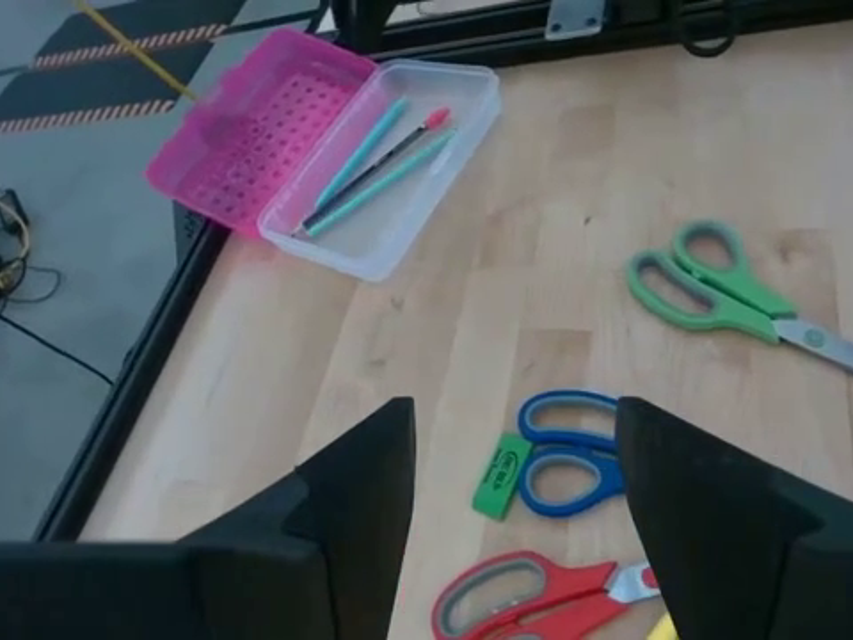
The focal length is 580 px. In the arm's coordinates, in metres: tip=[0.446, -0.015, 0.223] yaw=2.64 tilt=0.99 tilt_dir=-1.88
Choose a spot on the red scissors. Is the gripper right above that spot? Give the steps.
Red scissors: pixel (594, 592)
Where the gripper would land: (612, 608)
Gap right in the picture ≈ -0.009 m
Gap up in the picture ≈ 0.008 m
Picture right, in the arm's axes = (cos(yaw), sin(yaw)) = (cos(2.64), sin(2.64)) = (-0.877, 0.481)
Picture up, in the arm's axes = (-sin(yaw), cos(yaw)) = (-0.481, -0.877)
Move = gap right × picture right + gap up × picture up = -0.009 × (-0.877, 0.481) + 0.008 × (-0.481, -0.877) = (0.004, -0.011) m
Target = tip + move = (0.446, -0.015) + (0.004, -0.011) = (0.450, -0.026) m
Length of the move = √(0.004² + (-0.011)²) = 0.012 m
Lined up (within 0.02 m)? 0.012 < 0.02, so yes
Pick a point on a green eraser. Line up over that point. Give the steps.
Green eraser: pixel (494, 491)
Where the gripper would land: (612, 608)
Gap right in the picture ≈ -0.058 m
Gap up in the picture ≈ 0.065 m
Picture right, in the arm's axes = (cos(yaw), sin(yaw)) = (cos(2.64), sin(2.64)) = (-0.877, 0.481)
Picture up, in the arm's axes = (-sin(yaw), cos(yaw)) = (-0.481, -0.877)
Move = gap right × picture right + gap up × picture up = -0.058 × (-0.877, 0.481) + 0.065 × (-0.481, -0.877) = (0.020, -0.085) m
Target = tip + move = (0.446, -0.015) + (0.020, -0.085) = (0.466, -0.100) m
Length of the move = √(0.020² + (-0.085)²) = 0.087 m
Lined up before moving (within 0.02 m)? 0.087 ≥ 0.02, so no
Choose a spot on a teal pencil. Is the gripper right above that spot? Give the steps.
Teal pencil: pixel (429, 152)
Where the gripper would land: (612, 608)
Gap right in the picture ≈ -0.103 m
Gap up in the picture ≈ 0.365 m
Picture right, in the arm's axes = (cos(yaw), sin(yaw)) = (cos(2.64), sin(2.64)) = (-0.877, 0.481)
Picture up, in the arm's axes = (-sin(yaw), cos(yaw)) = (-0.481, -0.877)
Move = gap right × picture right + gap up × picture up = -0.103 × (-0.877, 0.481) + 0.365 × (-0.481, -0.877) = (-0.085, -0.370) m
Target = tip + move = (0.446, -0.015) + (-0.085, -0.370) = (0.361, -0.385) m
Length of the move = √((-0.085)² + (-0.370)²) = 0.380 m
Lined up (within 0.02 m)? 0.380 ≥ 0.02, so no
